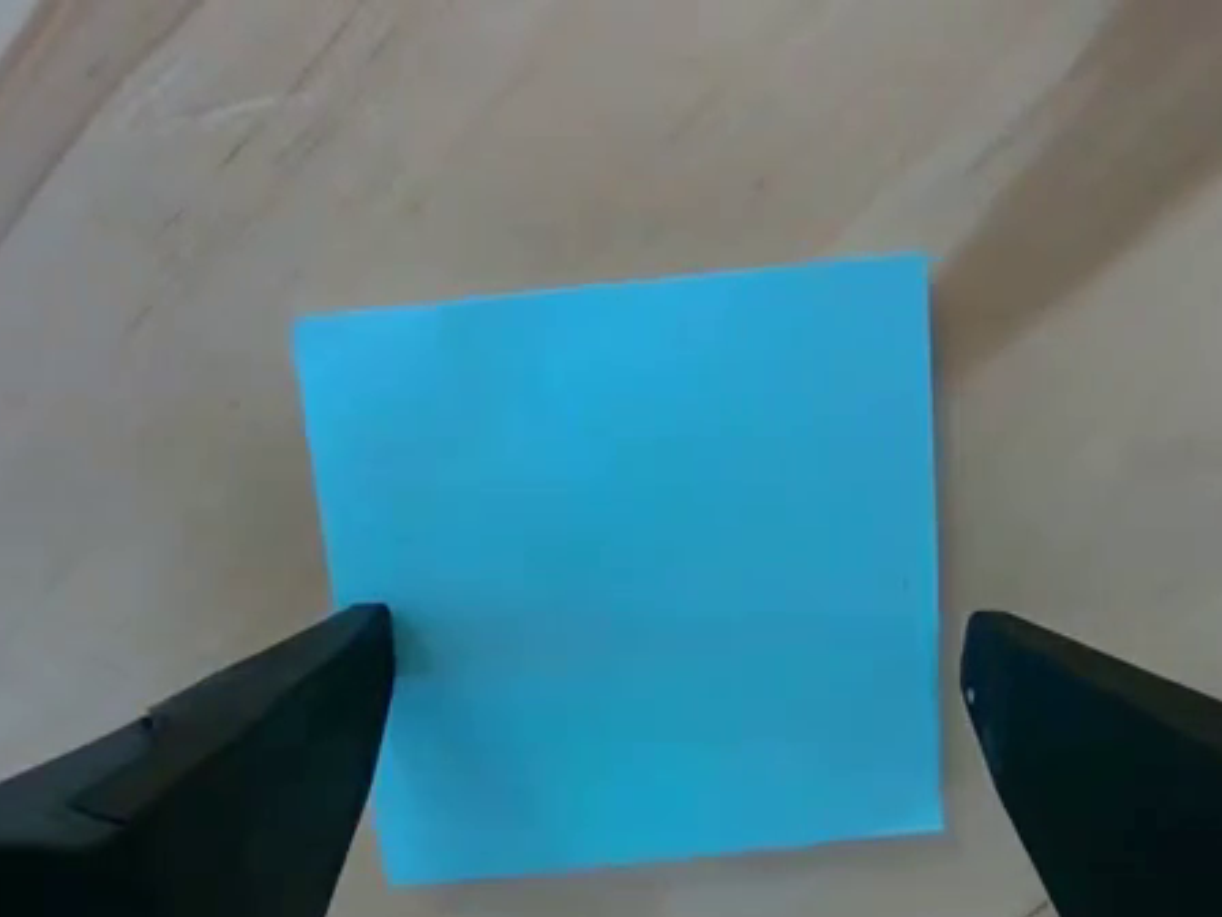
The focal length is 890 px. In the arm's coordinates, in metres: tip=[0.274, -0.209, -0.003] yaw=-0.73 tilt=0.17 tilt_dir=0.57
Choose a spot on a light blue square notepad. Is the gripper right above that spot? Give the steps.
Light blue square notepad: at (626, 459)
Spot straight below the gripper: (694, 640)
Error right in the image ≈ -0.009 m
Error up in the image ≈ 0.025 m
Image right, in the arm's axes = (cos(yaw), sin(yaw)) = (cos(-0.73), sin(-0.73)) = (0.745, -0.667)
Image up, in the arm's axes = (-sin(yaw), cos(yaw)) = (0.667, 0.745)
Move = error right * image right + error up * image up = -0.009 * (0.745, -0.667) + 0.025 * (0.667, 0.745) = (0.010, 0.025) m
Goal = tip + move = (0.274, -0.209) + (0.010, 0.025) = (0.284, -0.184) m
Distance to move = sqrt(0.010^2 + 0.025^2) = 0.027 m
Lined up (within 0.02 m)? 0.027 >= 0.02, so no
